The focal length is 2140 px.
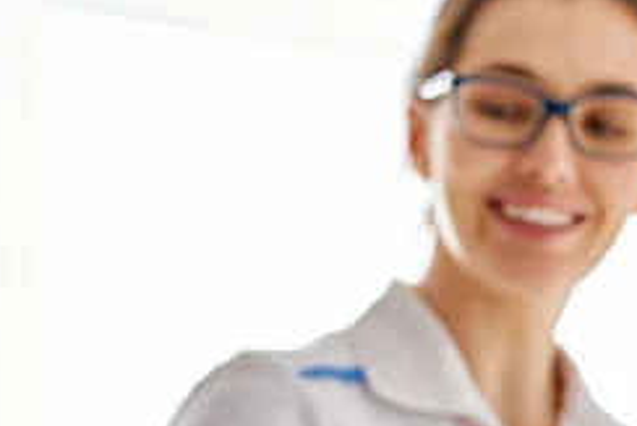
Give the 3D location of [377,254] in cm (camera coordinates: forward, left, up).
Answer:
(312, -9, -6)

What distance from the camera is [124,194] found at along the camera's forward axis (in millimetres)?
2943

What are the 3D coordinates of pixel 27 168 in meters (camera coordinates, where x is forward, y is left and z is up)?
(2.88, 0.39, 0.06)

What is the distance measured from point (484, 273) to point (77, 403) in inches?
48.9

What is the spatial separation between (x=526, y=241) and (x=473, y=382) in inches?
4.7

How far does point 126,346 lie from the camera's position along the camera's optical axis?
289cm

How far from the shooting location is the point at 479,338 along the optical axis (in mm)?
1714

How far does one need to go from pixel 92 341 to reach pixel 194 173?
0.29m

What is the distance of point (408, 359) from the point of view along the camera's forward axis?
1661mm

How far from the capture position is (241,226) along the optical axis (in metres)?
3.02

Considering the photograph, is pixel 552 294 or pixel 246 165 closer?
pixel 552 294

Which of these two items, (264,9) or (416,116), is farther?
(264,9)

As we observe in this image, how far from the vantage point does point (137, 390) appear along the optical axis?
2.88 metres

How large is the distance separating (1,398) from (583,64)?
129 centimetres

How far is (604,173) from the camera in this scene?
1.70 metres

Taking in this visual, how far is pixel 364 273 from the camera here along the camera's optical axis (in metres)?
3.10

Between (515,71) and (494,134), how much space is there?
0.17 feet

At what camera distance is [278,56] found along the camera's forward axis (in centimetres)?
313

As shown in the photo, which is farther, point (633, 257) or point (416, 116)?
point (633, 257)

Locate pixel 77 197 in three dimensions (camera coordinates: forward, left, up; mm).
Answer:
(2910, 329, 22)

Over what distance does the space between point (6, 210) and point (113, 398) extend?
290mm
